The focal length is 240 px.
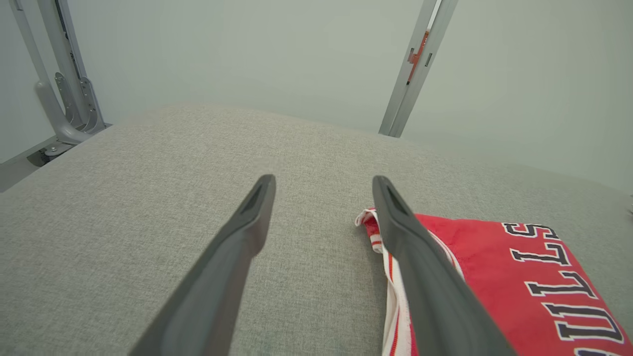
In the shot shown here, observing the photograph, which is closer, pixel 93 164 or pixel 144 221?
pixel 144 221

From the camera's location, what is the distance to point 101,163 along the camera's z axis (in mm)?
269

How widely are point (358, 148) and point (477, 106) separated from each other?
0.54m

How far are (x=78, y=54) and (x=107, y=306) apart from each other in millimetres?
939

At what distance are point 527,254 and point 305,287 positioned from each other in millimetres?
206

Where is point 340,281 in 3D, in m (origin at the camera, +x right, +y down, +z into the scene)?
(0.020, 0.094, 0.199)

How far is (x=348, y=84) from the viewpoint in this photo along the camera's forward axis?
0.70 m

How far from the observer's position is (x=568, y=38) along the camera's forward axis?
23.03 inches

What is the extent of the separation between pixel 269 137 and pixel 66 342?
0.29 metres

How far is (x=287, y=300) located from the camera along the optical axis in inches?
7.13

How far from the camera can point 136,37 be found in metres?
0.68

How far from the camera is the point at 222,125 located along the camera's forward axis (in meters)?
0.38

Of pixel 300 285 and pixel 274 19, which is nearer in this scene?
pixel 300 285

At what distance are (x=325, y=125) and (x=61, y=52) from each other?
882mm

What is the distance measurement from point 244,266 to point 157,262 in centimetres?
16.5

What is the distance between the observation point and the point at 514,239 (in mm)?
225

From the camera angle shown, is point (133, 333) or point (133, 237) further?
point (133, 237)

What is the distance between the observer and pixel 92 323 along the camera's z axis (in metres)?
0.15

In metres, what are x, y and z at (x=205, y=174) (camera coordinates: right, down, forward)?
(-0.127, 0.006, 0.275)

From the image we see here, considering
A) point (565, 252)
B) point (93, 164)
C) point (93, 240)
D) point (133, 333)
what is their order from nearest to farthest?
point (133, 333) < point (93, 240) < point (565, 252) < point (93, 164)

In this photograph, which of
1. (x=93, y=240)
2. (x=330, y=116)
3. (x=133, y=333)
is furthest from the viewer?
(x=330, y=116)

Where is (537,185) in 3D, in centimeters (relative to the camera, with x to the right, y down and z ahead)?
(37.7, 2.9, 39.7)

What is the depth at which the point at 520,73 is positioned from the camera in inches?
25.28
